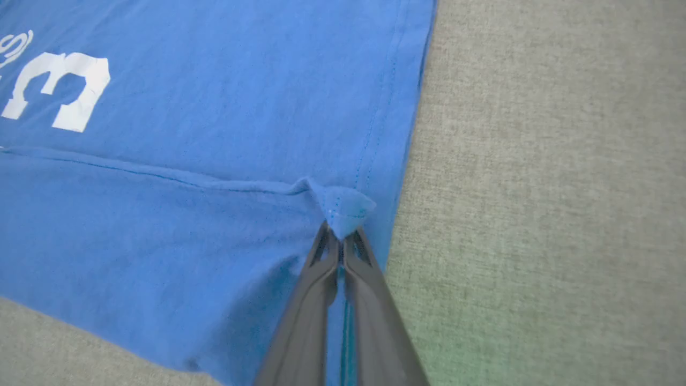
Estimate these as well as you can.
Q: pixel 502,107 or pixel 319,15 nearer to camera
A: Pixel 502,107.
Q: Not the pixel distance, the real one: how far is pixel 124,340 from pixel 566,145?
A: 20.8 cm.
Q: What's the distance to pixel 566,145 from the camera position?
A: 10.8 cm.
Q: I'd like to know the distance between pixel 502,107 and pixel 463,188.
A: 4.3 cm.
